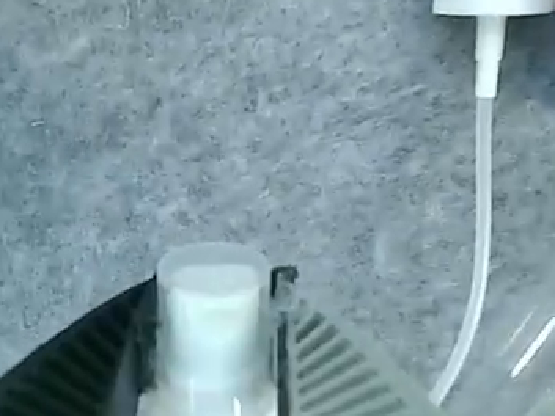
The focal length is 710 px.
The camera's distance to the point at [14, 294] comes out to 18cm.
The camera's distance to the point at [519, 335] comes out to 19cm.
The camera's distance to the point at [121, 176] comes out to 17cm.
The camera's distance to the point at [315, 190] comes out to 18cm.
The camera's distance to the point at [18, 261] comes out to 18cm.
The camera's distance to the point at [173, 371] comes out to 13cm.
